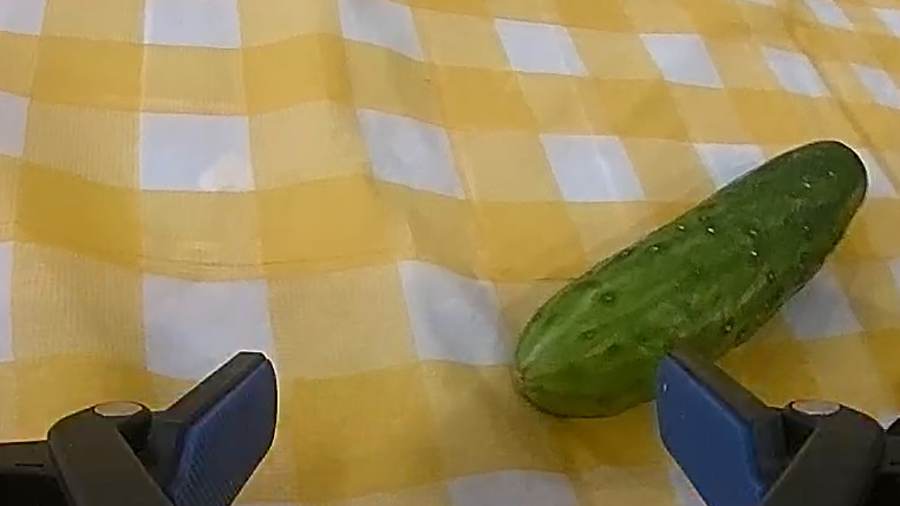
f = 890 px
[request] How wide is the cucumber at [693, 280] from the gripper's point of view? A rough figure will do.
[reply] Close to 4 cm.
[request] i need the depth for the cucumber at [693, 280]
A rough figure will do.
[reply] The camera is 21 cm from the cucumber at [693, 280].
